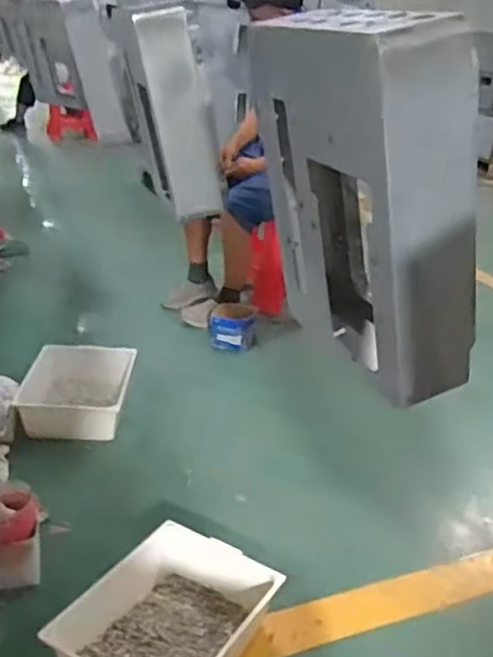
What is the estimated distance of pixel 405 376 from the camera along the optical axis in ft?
2.723

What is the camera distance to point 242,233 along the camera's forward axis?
254.6cm

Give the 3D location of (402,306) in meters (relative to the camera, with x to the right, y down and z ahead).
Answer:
(0.185, -0.026, 0.793)

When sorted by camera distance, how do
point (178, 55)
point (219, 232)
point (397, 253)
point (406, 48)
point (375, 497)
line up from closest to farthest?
point (406, 48)
point (397, 253)
point (178, 55)
point (375, 497)
point (219, 232)

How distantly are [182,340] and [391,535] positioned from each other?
1.080m

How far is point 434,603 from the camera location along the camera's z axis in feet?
4.380

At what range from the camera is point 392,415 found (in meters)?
1.680

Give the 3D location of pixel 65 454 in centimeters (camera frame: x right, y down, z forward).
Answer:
(-47.2, 32.9, 176.0)

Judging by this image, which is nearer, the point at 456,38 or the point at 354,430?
the point at 456,38

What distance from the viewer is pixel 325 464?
162.0 cm

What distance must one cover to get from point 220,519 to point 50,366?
0.764 m

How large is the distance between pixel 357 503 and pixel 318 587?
0.216 m

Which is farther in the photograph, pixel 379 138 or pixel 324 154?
pixel 324 154

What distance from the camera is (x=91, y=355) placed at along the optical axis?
6.725 ft

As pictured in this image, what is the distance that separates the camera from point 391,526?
5.261 ft

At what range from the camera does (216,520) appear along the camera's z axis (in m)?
1.566

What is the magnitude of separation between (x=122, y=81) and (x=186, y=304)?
2.673ft

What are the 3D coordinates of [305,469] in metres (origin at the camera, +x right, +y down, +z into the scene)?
(0.143, 0.345, 1.619)

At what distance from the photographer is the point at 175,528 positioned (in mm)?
1321

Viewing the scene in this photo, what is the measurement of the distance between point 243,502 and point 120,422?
17.94 inches

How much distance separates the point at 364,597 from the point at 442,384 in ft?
2.189

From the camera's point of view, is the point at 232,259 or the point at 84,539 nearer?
the point at 84,539

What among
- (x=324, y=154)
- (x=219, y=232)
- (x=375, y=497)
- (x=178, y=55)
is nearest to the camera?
(x=324, y=154)
